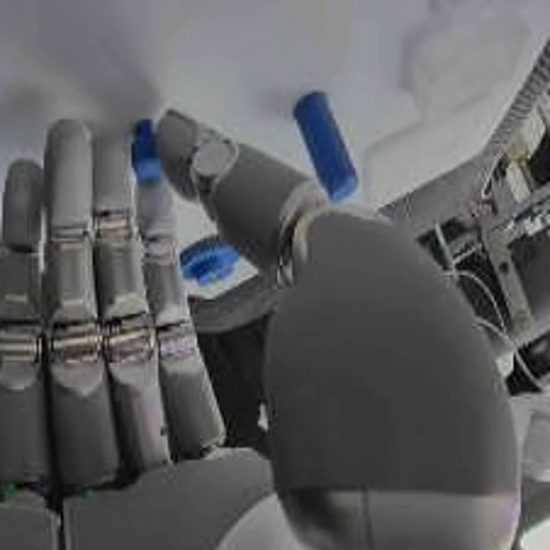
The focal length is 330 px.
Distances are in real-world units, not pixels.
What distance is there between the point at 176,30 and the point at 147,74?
0.018 m

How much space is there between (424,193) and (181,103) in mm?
382

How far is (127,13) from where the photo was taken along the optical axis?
7.7 centimetres

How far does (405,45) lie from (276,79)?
0.232 ft

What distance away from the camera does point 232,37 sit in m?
0.104

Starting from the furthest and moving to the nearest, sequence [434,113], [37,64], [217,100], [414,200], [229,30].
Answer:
[414,200] > [434,113] > [217,100] > [229,30] > [37,64]

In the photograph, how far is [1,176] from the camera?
102 mm

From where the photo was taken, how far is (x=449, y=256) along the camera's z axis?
1.125 m

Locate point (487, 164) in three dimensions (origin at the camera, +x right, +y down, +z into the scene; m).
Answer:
(0.330, -0.131, 0.436)

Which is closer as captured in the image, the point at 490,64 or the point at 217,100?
the point at 217,100

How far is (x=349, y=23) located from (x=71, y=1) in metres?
0.105

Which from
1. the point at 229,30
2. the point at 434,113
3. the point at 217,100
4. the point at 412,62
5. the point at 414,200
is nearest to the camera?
the point at 229,30

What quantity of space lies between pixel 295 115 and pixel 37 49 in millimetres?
104

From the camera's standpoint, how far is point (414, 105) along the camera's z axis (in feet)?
0.654

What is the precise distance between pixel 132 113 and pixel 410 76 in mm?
151

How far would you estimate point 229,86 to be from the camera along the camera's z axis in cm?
12.5

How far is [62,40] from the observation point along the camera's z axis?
0.072 meters

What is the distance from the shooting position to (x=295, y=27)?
11.2cm

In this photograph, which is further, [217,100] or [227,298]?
[227,298]

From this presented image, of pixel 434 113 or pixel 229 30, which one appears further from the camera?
pixel 434 113

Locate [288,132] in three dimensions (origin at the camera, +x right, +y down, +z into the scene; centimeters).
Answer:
(0.8, -6.2, 17.2)

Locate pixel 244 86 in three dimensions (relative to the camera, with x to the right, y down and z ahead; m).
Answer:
(-0.012, -0.064, 0.129)

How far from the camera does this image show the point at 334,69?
0.467ft
